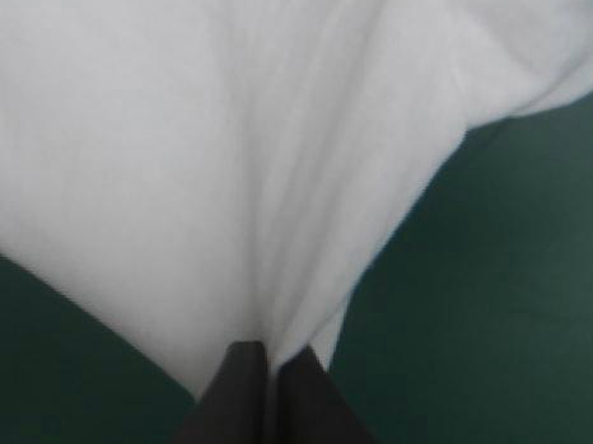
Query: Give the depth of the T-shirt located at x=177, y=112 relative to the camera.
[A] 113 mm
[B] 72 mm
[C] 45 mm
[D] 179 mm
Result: D
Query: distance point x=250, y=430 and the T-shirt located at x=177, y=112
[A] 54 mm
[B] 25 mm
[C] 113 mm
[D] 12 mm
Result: C
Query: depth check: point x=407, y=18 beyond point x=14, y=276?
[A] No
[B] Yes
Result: A
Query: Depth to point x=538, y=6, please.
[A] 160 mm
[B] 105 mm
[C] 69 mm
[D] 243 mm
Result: A
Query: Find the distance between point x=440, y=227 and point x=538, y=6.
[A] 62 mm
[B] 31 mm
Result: A
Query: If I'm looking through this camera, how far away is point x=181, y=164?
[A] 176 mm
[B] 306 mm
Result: A
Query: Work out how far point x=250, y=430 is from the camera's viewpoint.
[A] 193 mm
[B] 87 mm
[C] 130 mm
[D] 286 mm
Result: B
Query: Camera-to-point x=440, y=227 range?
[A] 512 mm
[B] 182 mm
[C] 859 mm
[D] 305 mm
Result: B
